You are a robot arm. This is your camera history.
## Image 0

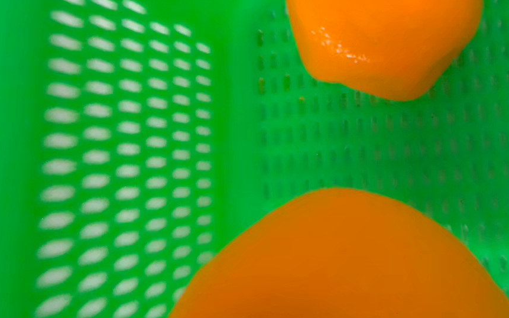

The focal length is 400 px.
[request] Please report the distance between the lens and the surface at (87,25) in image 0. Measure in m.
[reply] ~0.145 m.
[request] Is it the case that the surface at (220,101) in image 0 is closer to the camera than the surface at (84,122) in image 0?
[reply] No.
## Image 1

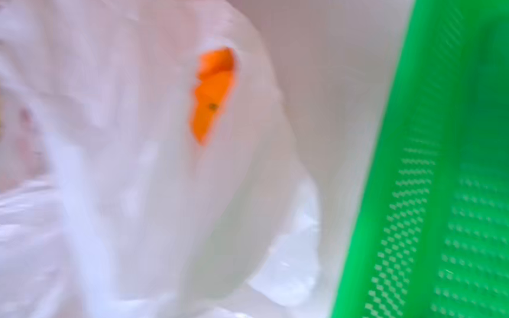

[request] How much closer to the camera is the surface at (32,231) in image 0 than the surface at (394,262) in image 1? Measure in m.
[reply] 0.130 m.
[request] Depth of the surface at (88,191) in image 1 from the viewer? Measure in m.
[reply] ~0.209 m.
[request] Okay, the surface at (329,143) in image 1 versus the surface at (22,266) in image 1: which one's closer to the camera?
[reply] The surface at (22,266) in image 1.
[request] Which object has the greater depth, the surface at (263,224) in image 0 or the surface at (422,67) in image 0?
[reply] The surface at (422,67) in image 0.
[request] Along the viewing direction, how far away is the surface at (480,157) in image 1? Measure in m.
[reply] ~0.293 m.
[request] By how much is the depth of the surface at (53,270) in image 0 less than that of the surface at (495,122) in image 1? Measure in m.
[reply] 0.159 m.
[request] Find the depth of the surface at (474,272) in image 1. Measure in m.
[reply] ~0.277 m.
